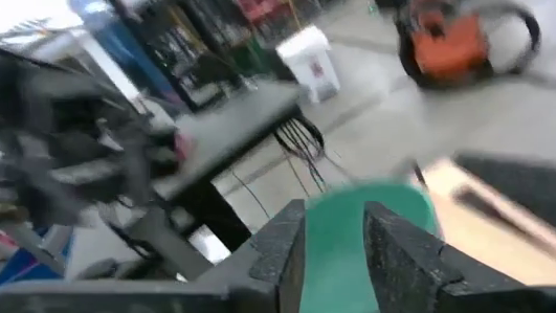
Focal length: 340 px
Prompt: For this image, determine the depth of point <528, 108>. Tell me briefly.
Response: Relative to the camera, point <528, 108> sits at a depth of 1.78 m.

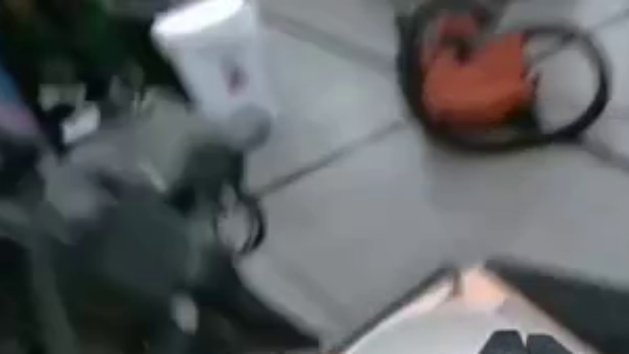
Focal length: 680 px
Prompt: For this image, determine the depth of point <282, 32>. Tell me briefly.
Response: Relative to the camera, point <282, 32> sits at a depth of 4.66 m.

